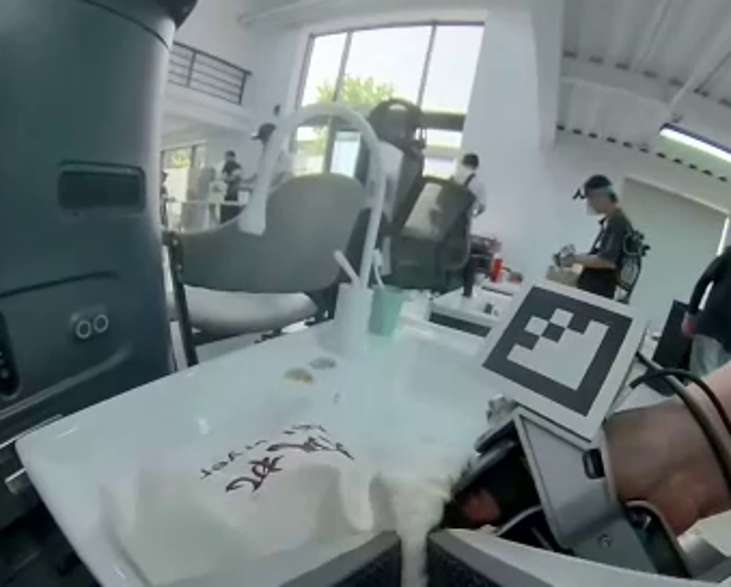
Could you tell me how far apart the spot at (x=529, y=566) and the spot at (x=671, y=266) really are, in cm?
~530.7 cm
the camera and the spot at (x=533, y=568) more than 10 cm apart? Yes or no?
No
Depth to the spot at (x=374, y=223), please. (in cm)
~52.2 cm
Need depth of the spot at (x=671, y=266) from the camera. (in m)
~3.394 m
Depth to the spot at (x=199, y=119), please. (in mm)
~5424 mm
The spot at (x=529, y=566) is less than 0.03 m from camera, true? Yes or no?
No
